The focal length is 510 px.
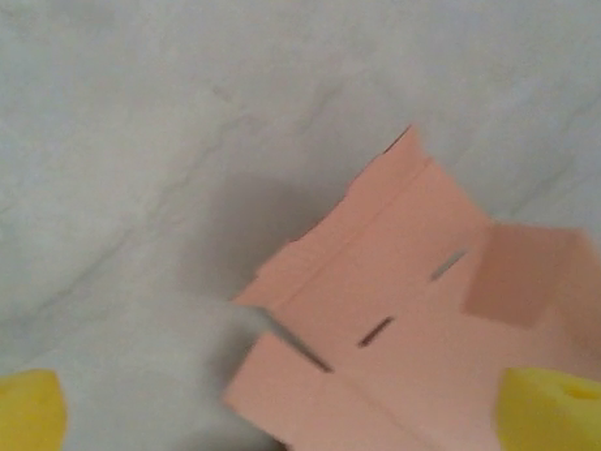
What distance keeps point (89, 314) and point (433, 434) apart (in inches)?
7.22

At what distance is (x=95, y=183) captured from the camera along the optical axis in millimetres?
201

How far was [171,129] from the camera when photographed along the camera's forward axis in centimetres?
21.8

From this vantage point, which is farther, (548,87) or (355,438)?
(548,87)

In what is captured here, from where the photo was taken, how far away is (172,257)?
21.8 centimetres

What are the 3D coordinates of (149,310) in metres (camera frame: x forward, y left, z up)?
(0.212, 0.063, -0.036)

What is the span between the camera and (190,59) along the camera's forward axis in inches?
8.82

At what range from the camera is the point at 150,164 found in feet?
0.70

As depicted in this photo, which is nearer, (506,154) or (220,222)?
(220,222)

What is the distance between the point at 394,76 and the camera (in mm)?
289

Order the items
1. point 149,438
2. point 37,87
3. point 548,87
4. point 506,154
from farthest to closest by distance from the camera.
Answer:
point 548,87
point 506,154
point 149,438
point 37,87

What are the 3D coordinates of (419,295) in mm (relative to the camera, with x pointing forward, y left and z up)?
(239, -54, -32)

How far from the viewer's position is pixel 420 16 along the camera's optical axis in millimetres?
301

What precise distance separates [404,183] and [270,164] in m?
0.07

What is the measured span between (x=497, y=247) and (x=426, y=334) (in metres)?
0.05

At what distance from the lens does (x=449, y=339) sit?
25.3 centimetres

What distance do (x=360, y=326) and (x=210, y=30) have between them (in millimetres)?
152
